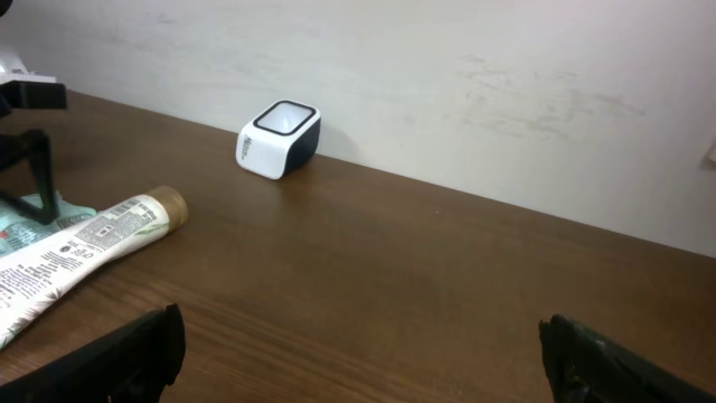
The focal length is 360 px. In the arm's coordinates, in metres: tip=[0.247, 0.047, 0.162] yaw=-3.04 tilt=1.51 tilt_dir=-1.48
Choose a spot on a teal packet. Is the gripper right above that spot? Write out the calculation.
Teal packet: pixel (24, 231)
Spot straight below the gripper: below the picture
Offset right in the picture: about -0.282 m
Offset up in the picture: about 0.203 m
Picture right, in the arm's axes = (cos(yaw), sin(yaw)) = (cos(-3.04), sin(-3.04)) = (-0.995, -0.101)
Picture up, in the arm's axes = (-sin(yaw), cos(yaw)) = (0.101, -0.995)
Move = offset right * picture right + offset up * picture up = -0.282 * (-0.995, -0.101) + 0.203 * (0.101, -0.995) = (0.301, -0.174) m
New position = tip + move = (0.247, 0.047) + (0.301, -0.174) = (0.548, -0.127) m
Length of the move = sqrt(0.301^2 + (-0.174)^2) = 0.348 m
Lined up (within 0.02 m)? 0.348 >= 0.02, so no
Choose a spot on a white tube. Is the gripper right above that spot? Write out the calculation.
White tube: pixel (48, 266)
Spot straight below the gripper: below the picture
Offset right in the picture: about -0.219 m
Offset up in the picture: about 0.149 m
Picture right, in the arm's axes = (cos(yaw), sin(yaw)) = (cos(-3.04), sin(-3.04)) = (-0.995, -0.101)
Picture up, in the arm's axes = (-sin(yaw), cos(yaw)) = (0.101, -0.995)
Move = offset right * picture right + offset up * picture up = -0.219 * (-0.995, -0.101) + 0.149 * (0.101, -0.995) = (0.233, -0.126) m
New position = tip + move = (0.247, 0.047) + (0.233, -0.126) = (0.480, -0.079) m
Length of the move = sqrt(0.233^2 + (-0.126)^2) = 0.265 m
Lined up (within 0.02 m)? 0.265 >= 0.02, so no
